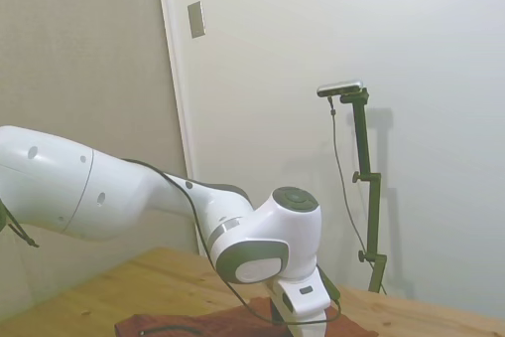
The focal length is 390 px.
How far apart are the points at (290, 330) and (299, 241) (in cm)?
22.0
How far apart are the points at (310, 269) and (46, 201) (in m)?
0.40
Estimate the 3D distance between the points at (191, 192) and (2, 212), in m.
0.29
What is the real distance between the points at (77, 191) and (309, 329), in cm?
41.0
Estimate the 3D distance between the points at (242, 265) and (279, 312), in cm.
26.6
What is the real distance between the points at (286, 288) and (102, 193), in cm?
33.5
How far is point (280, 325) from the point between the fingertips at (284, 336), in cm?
2.3
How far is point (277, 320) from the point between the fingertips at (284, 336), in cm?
3.4
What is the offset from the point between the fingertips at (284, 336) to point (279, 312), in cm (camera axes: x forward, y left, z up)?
-1.2, 1.2, 5.1
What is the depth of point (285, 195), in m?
0.57
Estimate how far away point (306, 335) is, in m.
0.61
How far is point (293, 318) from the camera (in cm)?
65.4
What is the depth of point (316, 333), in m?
0.62
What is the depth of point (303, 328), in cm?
60.9
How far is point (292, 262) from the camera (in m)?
0.59
